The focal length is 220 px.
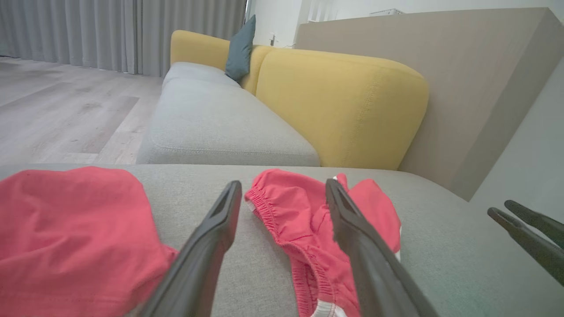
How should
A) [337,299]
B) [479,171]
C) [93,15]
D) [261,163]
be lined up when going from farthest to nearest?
[93,15]
[479,171]
[261,163]
[337,299]

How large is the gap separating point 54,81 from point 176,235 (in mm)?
2757

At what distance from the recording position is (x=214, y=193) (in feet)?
1.13

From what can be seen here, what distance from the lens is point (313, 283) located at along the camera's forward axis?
23.4cm

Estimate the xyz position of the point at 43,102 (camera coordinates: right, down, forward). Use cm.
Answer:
(-169.5, -47.1, 143.0)

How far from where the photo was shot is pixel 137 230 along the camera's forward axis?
0.20m

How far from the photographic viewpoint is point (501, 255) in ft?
1.23

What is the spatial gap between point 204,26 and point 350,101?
10.699 feet

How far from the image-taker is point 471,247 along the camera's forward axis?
0.37 metres

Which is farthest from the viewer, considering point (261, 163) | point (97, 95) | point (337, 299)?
point (97, 95)

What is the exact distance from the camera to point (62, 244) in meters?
0.16

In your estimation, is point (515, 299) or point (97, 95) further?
point (97, 95)

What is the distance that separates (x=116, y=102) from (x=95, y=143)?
0.84 meters

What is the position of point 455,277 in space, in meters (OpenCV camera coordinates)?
(0.248, 0.156, 0.299)

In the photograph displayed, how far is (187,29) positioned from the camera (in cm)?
298.1

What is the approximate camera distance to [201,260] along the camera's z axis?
0.219ft

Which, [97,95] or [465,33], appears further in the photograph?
[97,95]

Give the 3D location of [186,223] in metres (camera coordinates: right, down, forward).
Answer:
(-0.123, 0.071, 0.274)

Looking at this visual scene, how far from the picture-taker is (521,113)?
68.9 cm

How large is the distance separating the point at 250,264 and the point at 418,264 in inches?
9.38

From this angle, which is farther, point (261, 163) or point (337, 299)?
point (261, 163)

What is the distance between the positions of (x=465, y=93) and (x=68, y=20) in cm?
397.8

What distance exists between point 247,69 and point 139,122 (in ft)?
2.90
